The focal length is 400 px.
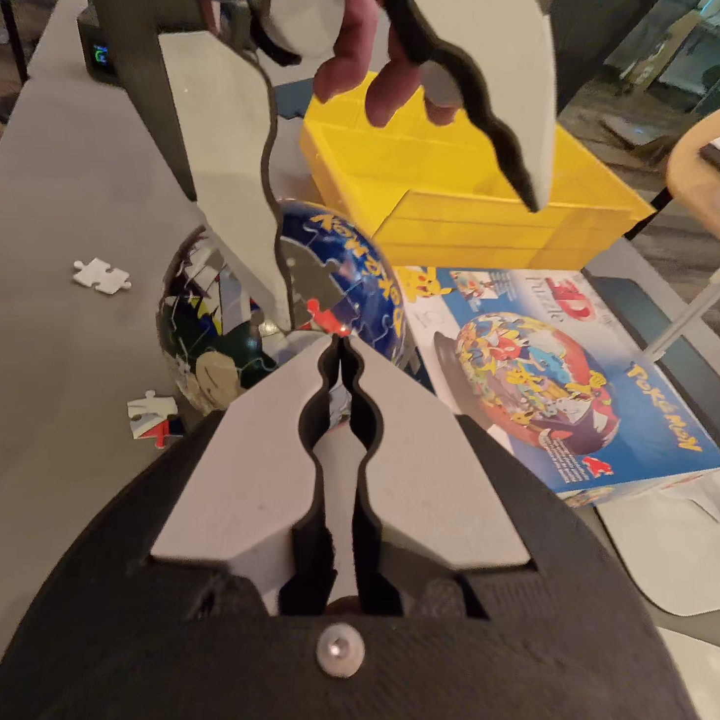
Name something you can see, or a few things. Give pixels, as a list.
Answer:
- yellow bin (454, 191)

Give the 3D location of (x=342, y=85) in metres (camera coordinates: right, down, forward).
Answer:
(-0.009, -0.129, 0.193)

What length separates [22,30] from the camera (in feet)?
5.887

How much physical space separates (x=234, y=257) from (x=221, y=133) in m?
0.036

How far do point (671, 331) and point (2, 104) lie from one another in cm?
209.5

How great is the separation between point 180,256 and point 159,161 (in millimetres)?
293

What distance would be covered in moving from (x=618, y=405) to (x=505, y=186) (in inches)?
14.62

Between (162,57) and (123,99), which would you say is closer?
(162,57)

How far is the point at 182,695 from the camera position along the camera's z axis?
0.140 ft

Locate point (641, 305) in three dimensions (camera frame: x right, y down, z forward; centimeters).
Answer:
(33.6, -6.3, 50.4)

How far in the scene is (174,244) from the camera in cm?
32.9

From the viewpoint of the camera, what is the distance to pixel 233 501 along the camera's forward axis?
7.1cm

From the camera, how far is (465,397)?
0.255 m

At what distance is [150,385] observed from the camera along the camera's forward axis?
24.6 cm

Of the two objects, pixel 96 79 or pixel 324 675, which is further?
pixel 96 79

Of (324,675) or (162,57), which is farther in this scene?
(162,57)

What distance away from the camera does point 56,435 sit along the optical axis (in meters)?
0.209

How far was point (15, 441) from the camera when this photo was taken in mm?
201
